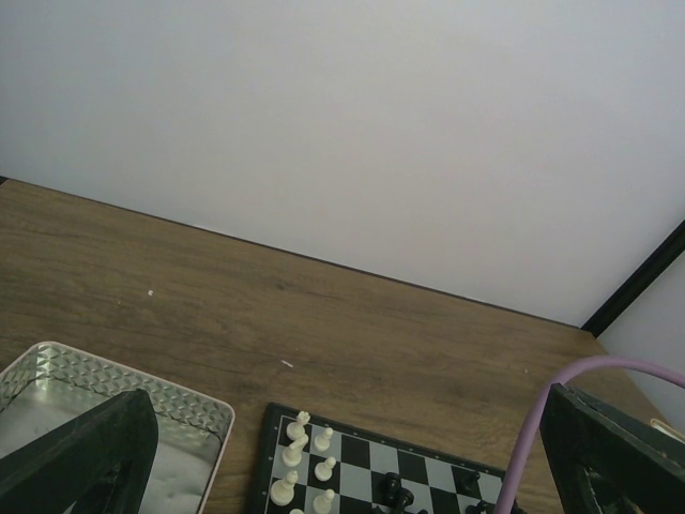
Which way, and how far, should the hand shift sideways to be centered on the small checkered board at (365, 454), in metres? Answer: right: 0.018
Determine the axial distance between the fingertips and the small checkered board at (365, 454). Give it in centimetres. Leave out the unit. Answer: 22.5
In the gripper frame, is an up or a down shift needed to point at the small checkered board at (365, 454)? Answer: down
